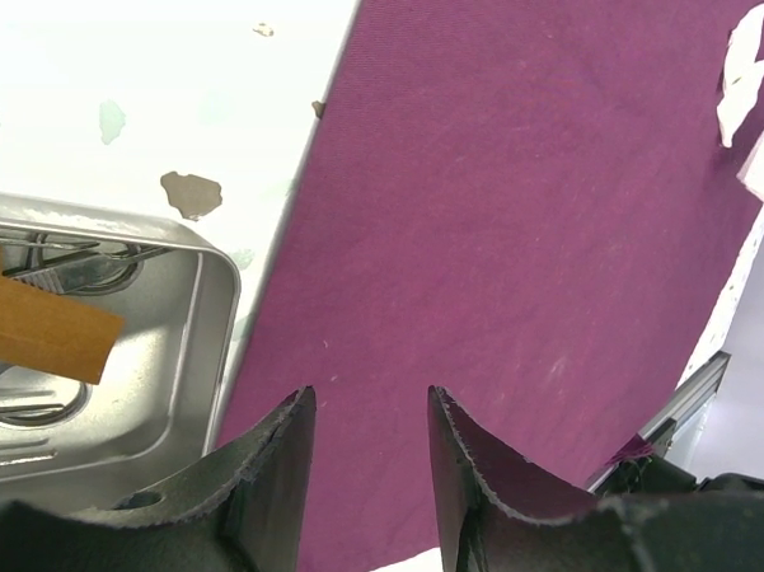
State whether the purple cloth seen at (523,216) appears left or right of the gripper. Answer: right
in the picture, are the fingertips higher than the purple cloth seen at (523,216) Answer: no
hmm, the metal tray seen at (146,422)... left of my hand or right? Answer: left
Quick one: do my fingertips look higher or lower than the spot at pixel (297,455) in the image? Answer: higher
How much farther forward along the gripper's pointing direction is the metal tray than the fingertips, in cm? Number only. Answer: 0.6
